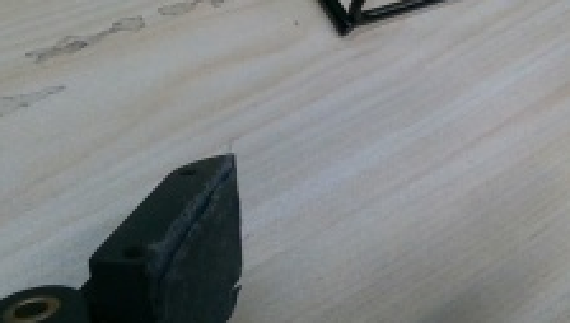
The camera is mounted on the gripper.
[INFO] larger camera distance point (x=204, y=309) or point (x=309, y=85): point (x=309, y=85)
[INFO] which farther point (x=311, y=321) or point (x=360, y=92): point (x=360, y=92)
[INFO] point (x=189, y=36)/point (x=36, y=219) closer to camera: point (x=36, y=219)
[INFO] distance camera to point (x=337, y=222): 0.132 m
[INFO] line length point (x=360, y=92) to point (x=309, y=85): 0.014 m
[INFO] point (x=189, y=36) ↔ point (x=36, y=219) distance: 0.060 m
